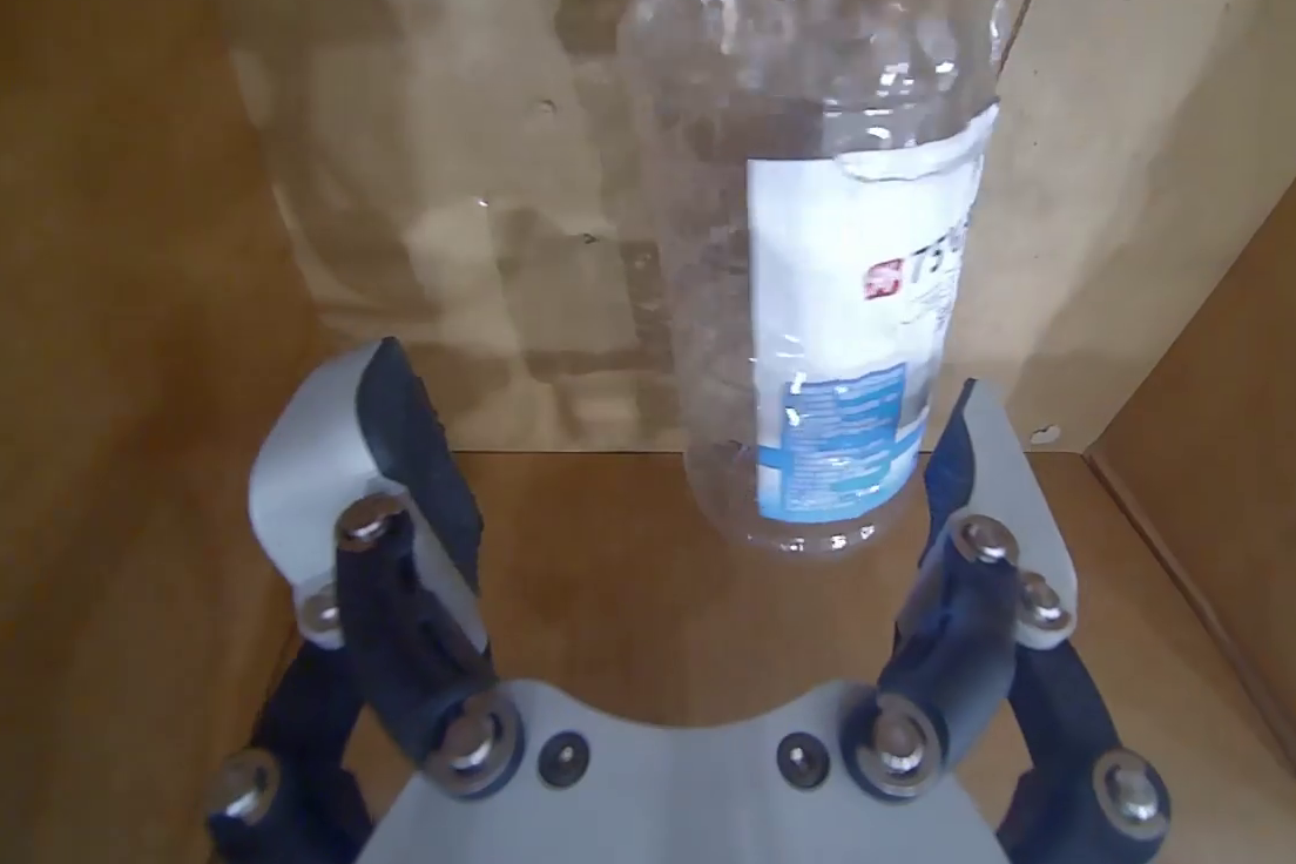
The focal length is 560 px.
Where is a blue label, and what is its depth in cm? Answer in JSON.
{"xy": [837, 459], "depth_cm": 12.2}
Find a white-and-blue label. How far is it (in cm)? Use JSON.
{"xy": [858, 248], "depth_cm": 9.3}
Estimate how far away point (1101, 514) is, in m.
0.215
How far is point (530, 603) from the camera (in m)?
0.166
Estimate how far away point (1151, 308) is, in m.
0.188
